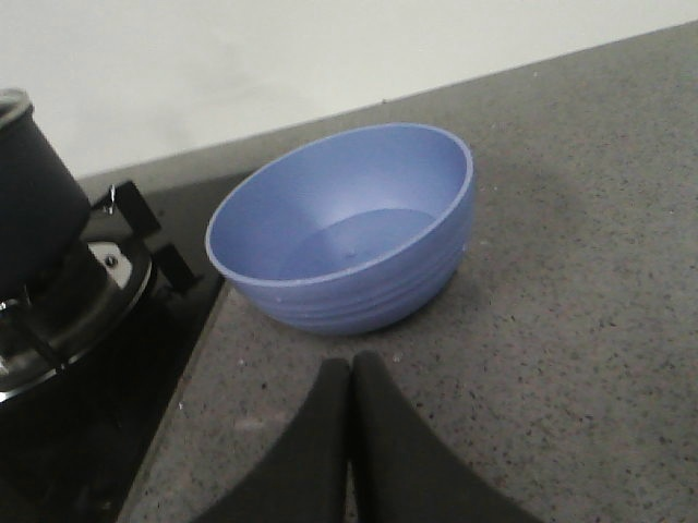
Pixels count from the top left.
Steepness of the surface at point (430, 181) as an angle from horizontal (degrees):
70°
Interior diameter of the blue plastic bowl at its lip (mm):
137 mm
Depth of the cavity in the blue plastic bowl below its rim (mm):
65 mm
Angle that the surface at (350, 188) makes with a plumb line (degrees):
15°
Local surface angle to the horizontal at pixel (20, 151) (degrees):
83°
